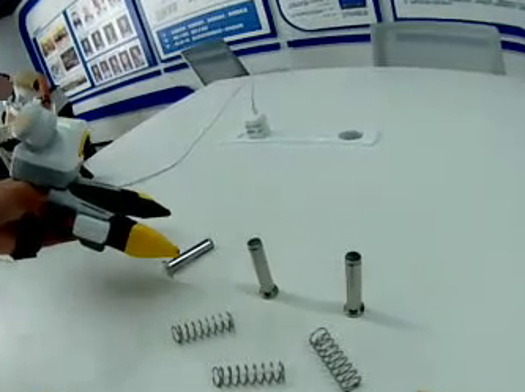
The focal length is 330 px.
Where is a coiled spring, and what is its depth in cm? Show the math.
Location: (189, 331)
Opposite edges: (172, 335), (232, 320)
Size in pixels = sqrt((232 - 172)^2 + (335 - 320)^2) = 62 px
True size: about 5.3 cm
Distance = focal length * true size / size in pixels = 330 * 5.3 / 62 = 28.2 cm
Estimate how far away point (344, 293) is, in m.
0.264
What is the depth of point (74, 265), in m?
0.421
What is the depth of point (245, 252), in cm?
34.1
